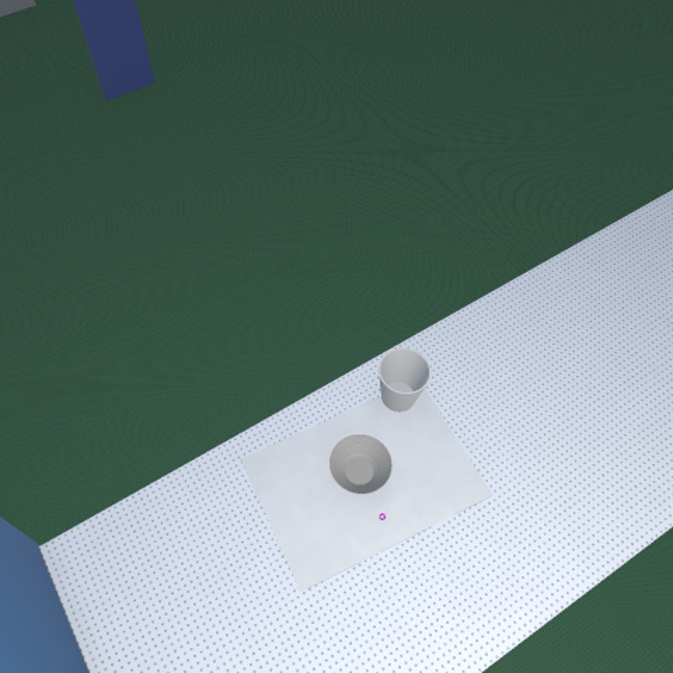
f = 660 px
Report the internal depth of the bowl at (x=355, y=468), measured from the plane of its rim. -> 3cm.
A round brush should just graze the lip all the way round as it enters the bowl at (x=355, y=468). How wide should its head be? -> 10cm.
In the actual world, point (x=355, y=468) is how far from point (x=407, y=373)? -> 20cm.
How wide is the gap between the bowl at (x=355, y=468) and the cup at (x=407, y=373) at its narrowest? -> 7cm.
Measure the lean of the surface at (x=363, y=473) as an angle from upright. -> 89°.
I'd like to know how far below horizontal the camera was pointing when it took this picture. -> 59°.
